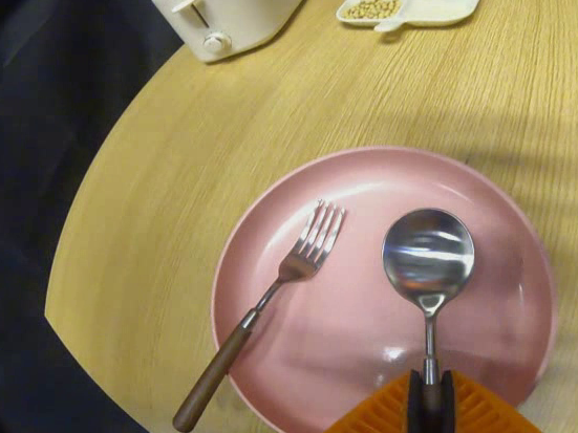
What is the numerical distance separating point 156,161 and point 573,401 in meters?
0.433

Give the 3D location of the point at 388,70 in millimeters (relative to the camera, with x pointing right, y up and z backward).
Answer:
(76, 150, -273)

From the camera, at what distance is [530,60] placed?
21.4 cm

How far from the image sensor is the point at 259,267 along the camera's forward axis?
8.98 inches

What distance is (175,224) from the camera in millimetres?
304

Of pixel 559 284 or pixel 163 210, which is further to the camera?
pixel 163 210

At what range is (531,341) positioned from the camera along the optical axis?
0.129 m

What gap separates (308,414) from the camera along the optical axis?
0.577 feet

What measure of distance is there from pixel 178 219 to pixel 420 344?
0.233 meters

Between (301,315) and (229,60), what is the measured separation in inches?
14.25

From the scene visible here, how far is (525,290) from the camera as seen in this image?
145mm

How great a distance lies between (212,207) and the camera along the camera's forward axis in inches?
11.40

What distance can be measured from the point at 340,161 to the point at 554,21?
29.4 cm

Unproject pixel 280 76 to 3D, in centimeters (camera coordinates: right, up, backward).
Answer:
(-2.1, 16.3, -33.2)

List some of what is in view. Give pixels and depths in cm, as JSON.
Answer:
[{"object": "round pink plate", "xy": [508, 308], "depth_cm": 14.9}, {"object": "shiny steel spoon", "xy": [429, 258], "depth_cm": 13.7}]

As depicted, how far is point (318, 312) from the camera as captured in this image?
0.670 ft

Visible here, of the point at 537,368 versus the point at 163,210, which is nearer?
the point at 537,368

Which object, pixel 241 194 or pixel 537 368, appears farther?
pixel 241 194
